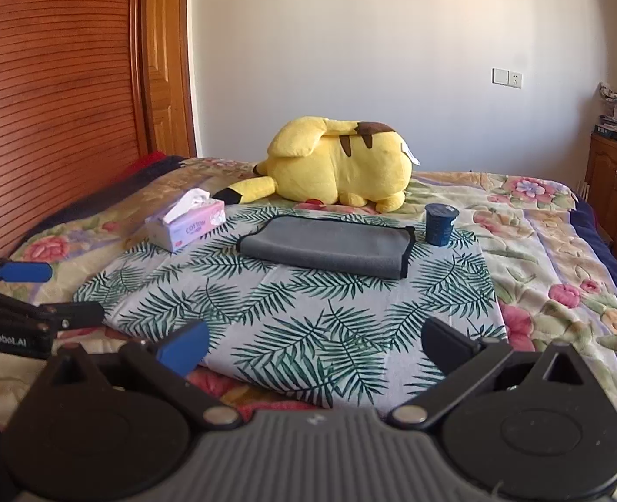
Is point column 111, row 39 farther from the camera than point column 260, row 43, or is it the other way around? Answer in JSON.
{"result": "point column 260, row 43"}
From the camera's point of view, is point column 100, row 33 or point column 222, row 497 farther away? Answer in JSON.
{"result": "point column 100, row 33"}
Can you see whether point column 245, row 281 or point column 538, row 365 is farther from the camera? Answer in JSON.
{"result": "point column 245, row 281"}
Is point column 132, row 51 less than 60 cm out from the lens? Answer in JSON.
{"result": false}
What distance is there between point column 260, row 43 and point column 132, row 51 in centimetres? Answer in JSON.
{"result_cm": 101.2}
